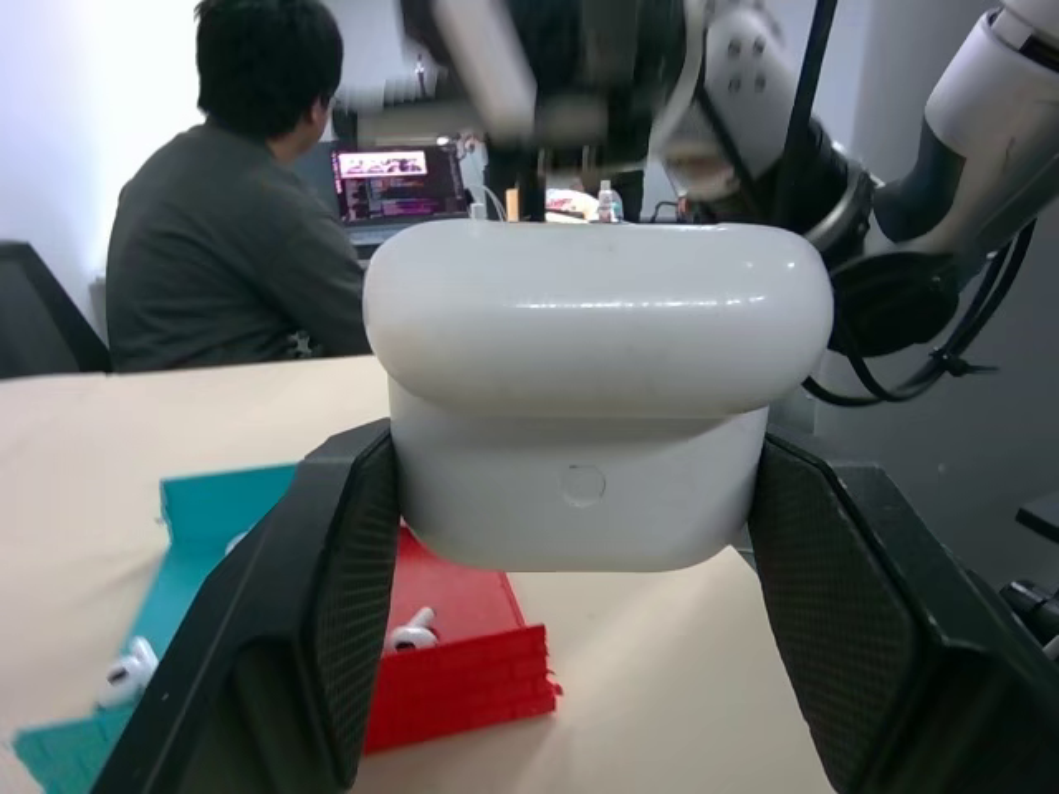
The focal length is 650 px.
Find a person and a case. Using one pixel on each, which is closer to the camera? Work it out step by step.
Person: pixel (250, 217), depth: about 85.9 cm
Case: pixel (579, 399), depth: about 7.6 cm
Comparison: 7.6 < 85.9
Closer: case
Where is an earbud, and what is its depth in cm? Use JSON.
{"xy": [131, 667], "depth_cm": 22.6}
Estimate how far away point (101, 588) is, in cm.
29.4
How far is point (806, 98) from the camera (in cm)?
25.1
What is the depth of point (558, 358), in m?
0.073
